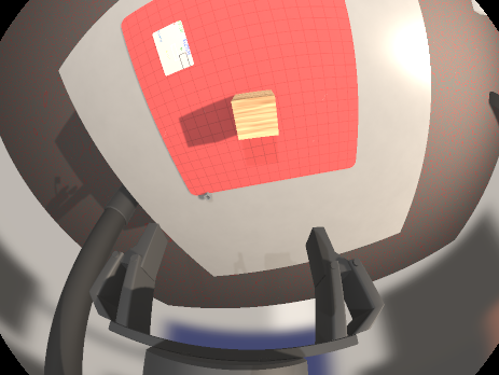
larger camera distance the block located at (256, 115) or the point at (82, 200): the point at (82, 200)
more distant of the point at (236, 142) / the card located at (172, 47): the point at (236, 142)
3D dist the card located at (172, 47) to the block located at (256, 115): 182 mm
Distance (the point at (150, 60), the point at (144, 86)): 48 mm
